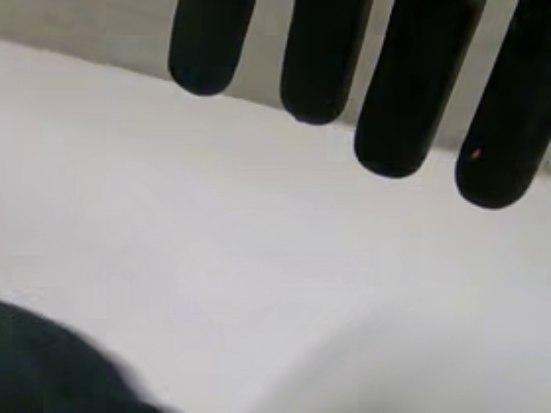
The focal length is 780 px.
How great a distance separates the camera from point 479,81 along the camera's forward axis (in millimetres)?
561

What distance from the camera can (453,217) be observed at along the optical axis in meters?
0.471

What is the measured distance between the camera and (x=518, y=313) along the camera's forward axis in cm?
40.1

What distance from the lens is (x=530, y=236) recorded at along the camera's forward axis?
0.464m

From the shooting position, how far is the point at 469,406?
0.350 meters

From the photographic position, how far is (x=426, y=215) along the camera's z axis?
0.471m

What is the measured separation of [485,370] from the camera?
1.206ft

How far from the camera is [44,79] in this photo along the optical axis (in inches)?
25.03
